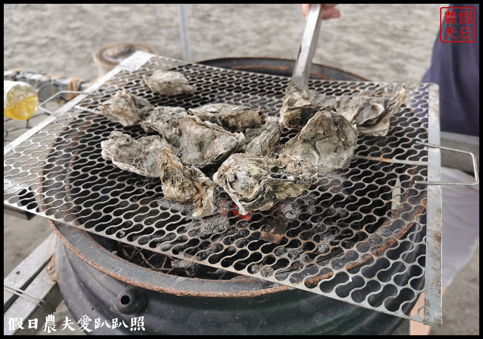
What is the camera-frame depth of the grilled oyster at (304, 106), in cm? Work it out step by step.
Edges: (284, 95), (332, 108)
True size across the view ≈ 7.6 cm
Size in the image = √((332 − 284)² + (108 − 95)²) = 50 px
Focal length ≈ 370 px
Depth = focal length × true size ÷ size in the image = 370 × 7.6 ÷ 50 = 56.2 cm
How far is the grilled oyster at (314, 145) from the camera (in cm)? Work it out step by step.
Edges: (293, 137), (347, 166)
True size across the view ≈ 8.5 cm
Size in the image = √((347 − 293)² + (166 − 137)²) = 61 px
Depth = focal length × true size ÷ size in the image = 370 × 8.5 ÷ 61 = 51.6 cm
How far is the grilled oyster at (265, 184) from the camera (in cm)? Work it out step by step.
Edges: (213, 178), (316, 178)
True size across the view ≈ 12.2 cm
Size in the image = 316 − 213 = 103 px
Depth = focal length × true size ÷ size in the image = 370 × 12.2 ÷ 103 = 43.8 cm
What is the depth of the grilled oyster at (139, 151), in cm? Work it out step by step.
Edges: (109, 134), (178, 155)
True size across the view ≈ 10.2 cm
Size in the image = √((178 − 109)² + (155 − 134)²) = 72 px
Depth = focal length × true size ÷ size in the image = 370 × 10.2 ÷ 72 = 52.4 cm
